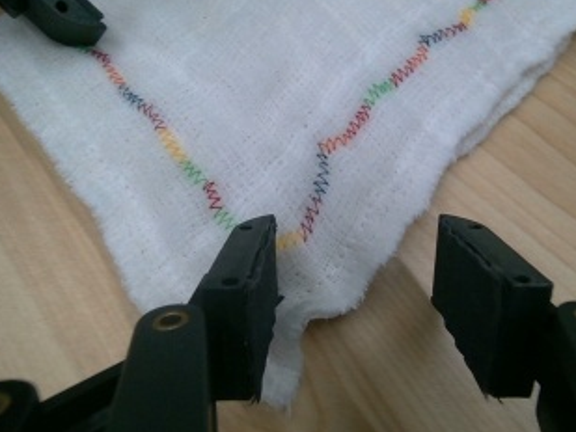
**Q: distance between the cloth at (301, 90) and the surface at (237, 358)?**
Approximately 8.1 cm

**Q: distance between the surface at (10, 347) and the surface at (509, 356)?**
Approximately 11.5 cm

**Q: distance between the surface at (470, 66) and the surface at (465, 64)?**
Approximately 0.2 cm

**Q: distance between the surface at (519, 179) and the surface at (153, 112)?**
Approximately 11.3 cm

